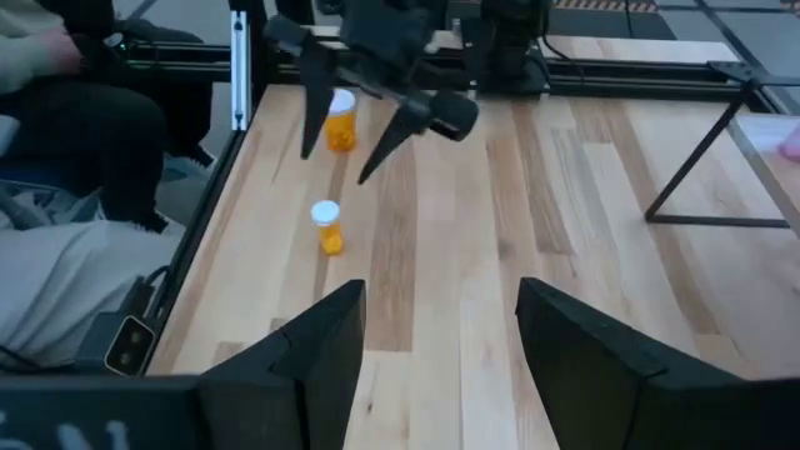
How far laterally do the gripper fingers have to travel to be aligned with the white cap at <326, 208>?
A. left: 0.09 m
B. right: 0.09 m
=> A
